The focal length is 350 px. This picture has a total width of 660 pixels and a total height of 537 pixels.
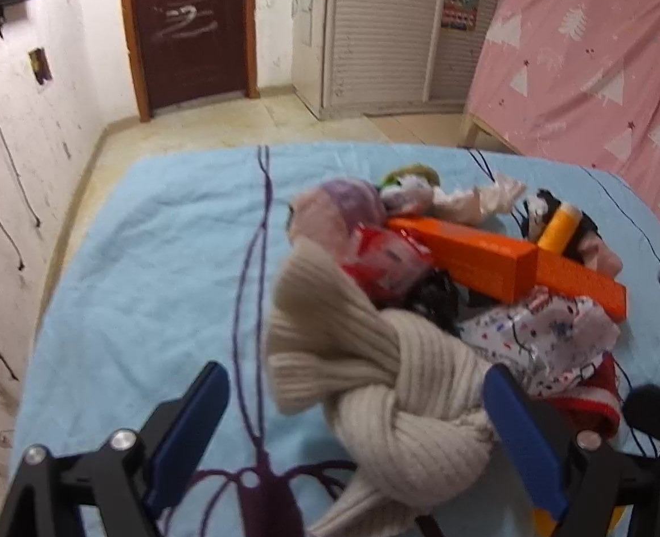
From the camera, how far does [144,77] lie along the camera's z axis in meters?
1.961

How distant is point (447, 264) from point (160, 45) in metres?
2.594

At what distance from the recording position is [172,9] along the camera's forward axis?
170.1 centimetres

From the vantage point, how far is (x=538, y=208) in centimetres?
21.8

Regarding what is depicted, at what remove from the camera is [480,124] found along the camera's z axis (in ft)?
5.497

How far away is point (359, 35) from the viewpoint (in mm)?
1740

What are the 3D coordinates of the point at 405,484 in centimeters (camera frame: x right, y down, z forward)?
(2.2, 6.7, 9.2)

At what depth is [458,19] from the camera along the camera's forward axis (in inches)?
71.52

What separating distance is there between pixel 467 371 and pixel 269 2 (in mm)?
2614

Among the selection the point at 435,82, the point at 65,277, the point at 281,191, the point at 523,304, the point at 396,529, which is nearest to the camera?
the point at 396,529

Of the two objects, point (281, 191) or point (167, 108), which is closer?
point (281, 191)

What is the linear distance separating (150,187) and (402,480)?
0.913 ft

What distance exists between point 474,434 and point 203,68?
2677 millimetres

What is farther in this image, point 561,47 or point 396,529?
point 561,47

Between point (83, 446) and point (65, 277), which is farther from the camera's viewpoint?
point (65, 277)

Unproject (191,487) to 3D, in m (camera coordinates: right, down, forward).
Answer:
(-0.061, 0.092, 0.120)

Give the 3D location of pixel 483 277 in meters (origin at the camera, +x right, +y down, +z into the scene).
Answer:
(0.070, 0.004, 0.151)

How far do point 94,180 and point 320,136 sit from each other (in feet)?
4.473

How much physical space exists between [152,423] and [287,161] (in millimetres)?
256

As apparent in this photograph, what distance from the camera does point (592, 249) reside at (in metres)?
0.184

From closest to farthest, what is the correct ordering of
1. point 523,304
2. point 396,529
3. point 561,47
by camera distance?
point 396,529 → point 523,304 → point 561,47

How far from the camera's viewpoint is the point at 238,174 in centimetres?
27.7

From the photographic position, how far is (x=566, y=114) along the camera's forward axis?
3.859 ft
